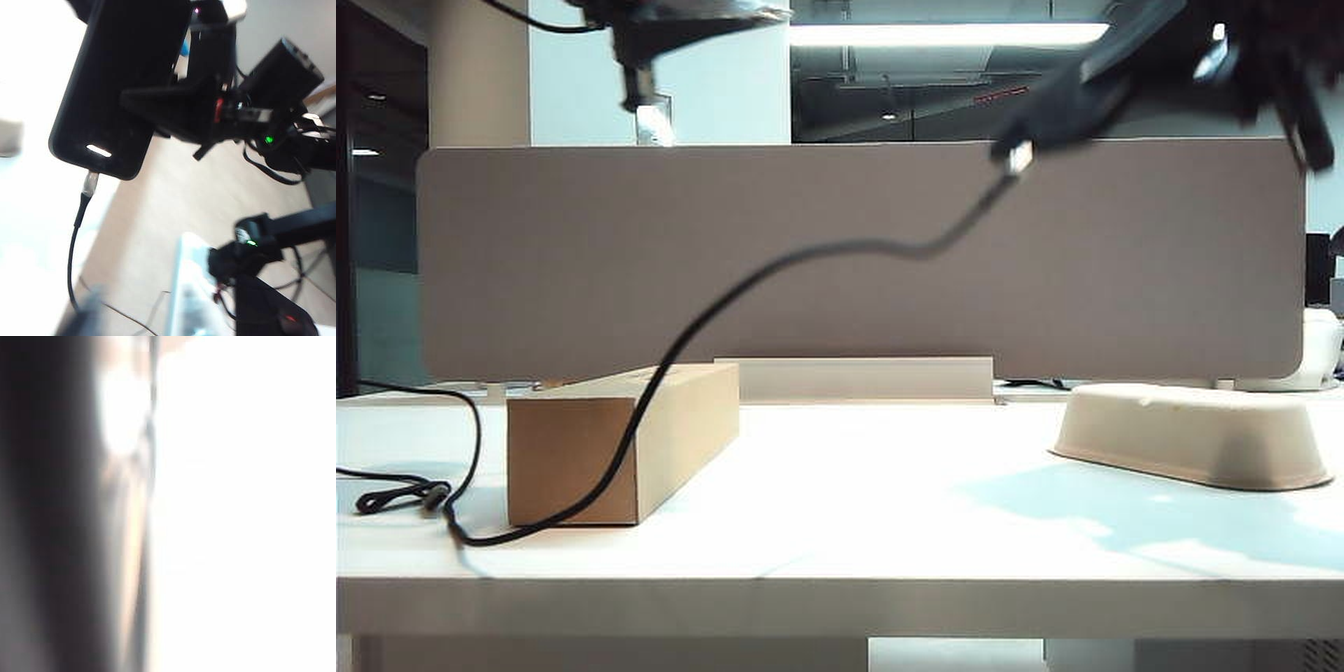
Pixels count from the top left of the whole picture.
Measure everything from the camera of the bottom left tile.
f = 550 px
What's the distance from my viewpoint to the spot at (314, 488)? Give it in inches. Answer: 19
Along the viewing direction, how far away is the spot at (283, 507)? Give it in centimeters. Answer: 50
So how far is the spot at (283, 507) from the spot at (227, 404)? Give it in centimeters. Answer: 27
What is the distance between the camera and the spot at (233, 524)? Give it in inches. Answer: 21
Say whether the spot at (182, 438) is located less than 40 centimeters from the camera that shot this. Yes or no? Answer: No.
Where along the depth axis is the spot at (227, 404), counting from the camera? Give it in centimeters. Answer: 73
